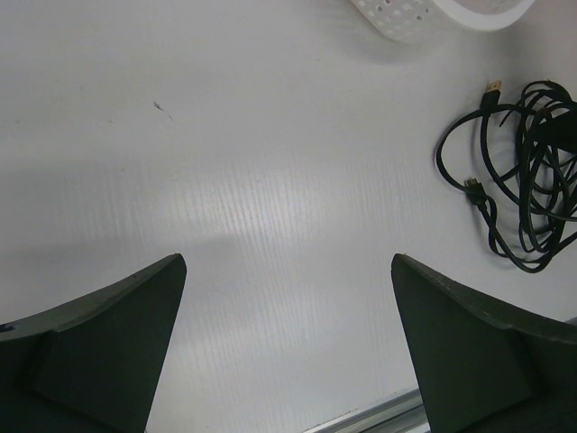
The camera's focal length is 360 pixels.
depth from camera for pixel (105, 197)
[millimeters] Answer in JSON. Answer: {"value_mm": 233}
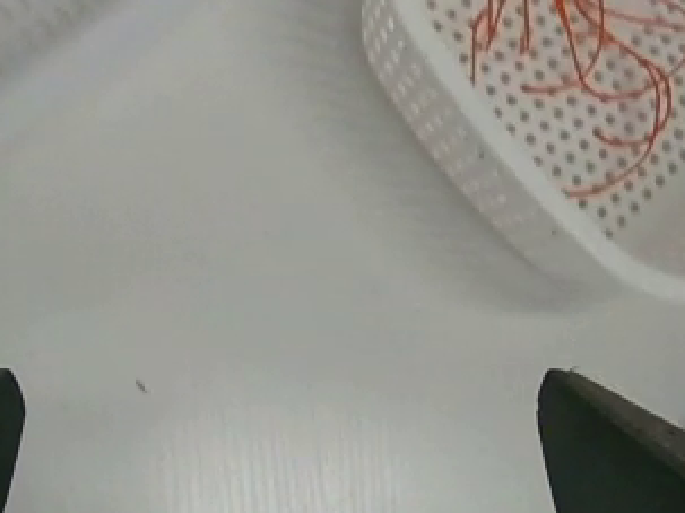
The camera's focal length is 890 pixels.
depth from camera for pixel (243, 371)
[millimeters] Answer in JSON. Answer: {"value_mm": 398}
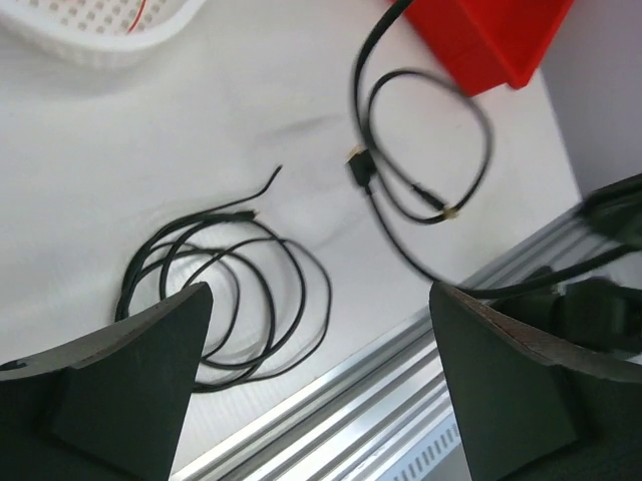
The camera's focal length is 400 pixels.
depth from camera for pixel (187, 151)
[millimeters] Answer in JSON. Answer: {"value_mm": 343}
